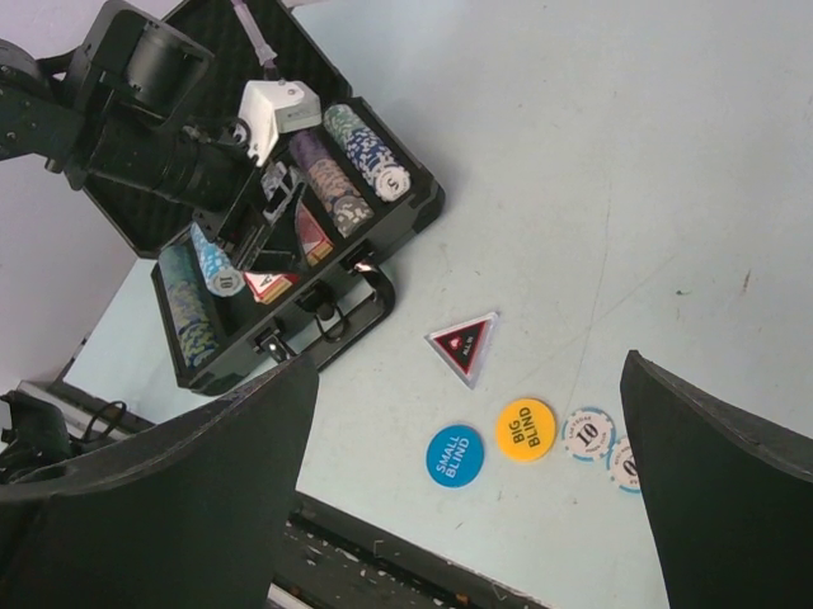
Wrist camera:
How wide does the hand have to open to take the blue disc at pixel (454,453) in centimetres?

Close to 4.9 centimeters.

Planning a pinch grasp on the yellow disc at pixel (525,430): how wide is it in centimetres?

4.9 centimeters wide.

